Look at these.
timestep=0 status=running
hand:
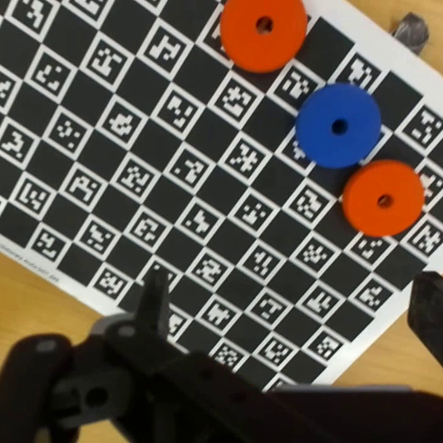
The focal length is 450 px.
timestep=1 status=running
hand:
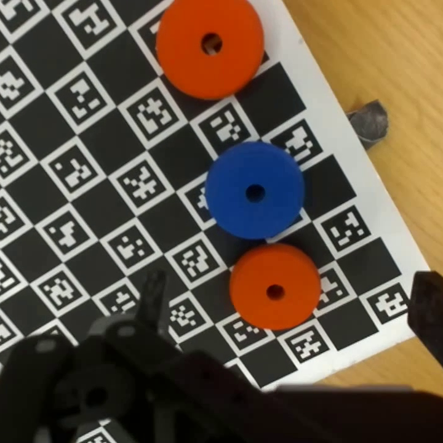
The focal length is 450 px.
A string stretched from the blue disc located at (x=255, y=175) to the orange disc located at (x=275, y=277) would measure 4.2 centimetres.
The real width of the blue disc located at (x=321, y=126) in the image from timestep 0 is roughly 3.9 centimetres.
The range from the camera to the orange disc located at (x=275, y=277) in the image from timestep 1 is 18.0 centimetres.
